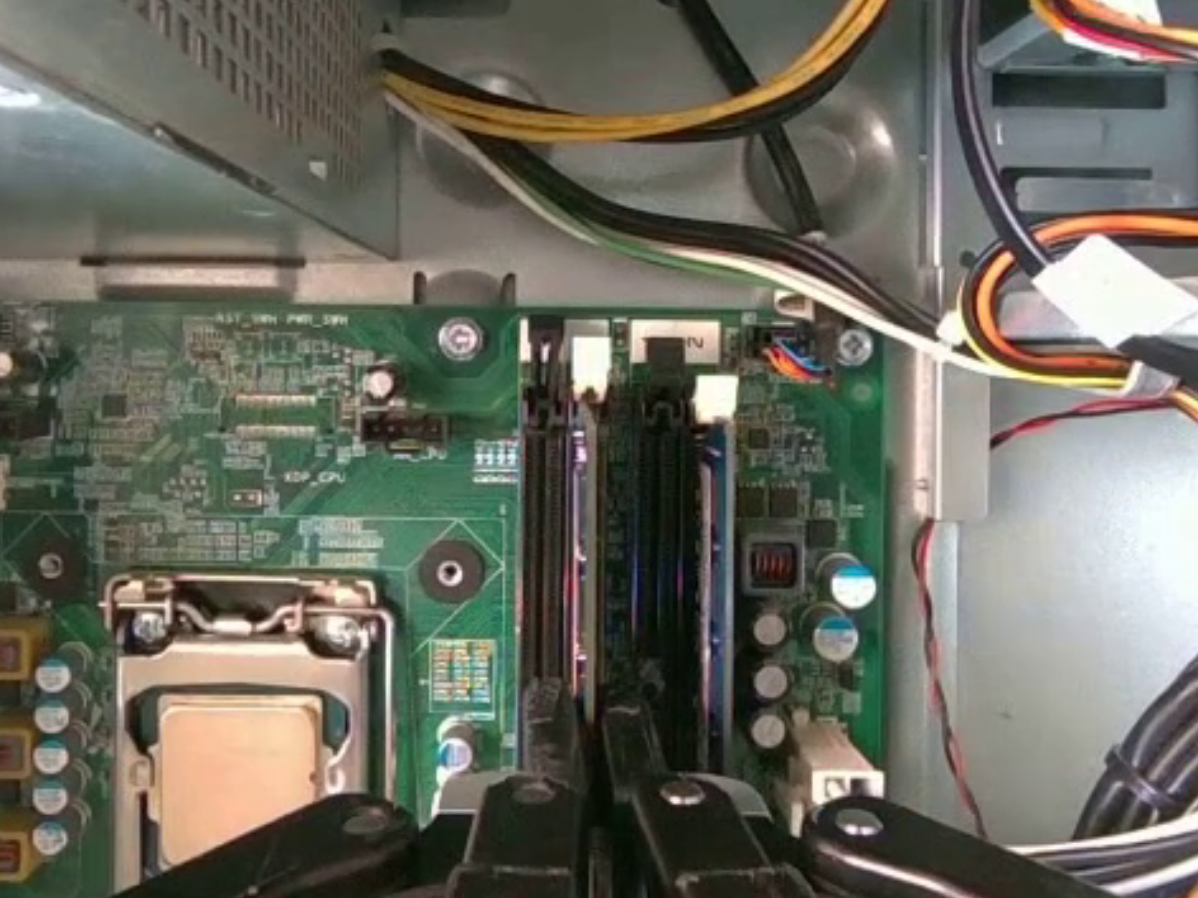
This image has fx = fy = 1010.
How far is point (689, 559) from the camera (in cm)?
17.2
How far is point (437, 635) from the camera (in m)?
0.186
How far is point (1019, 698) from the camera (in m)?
0.199
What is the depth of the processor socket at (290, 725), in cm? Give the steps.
Real span ≈ 4.9 cm
Endpoints: (114, 732), (388, 722)
Span in pixels = √((388 − 114)² + (732 − 722)²) = 274 px
Distance = focal length × real span / span in pixels = 1010 × 4.9 / 274 = 18.1 cm
